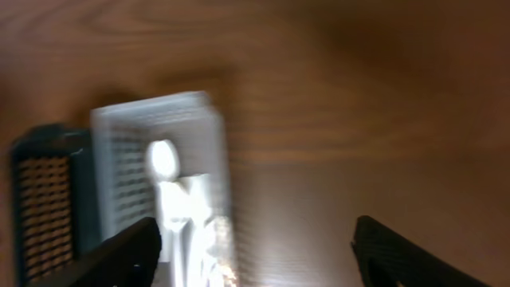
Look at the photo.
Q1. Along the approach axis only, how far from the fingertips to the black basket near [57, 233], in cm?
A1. about 18.8 cm

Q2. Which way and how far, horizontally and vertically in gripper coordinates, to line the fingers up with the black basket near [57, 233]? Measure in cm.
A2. left by 26.4 cm, down by 18.4 cm

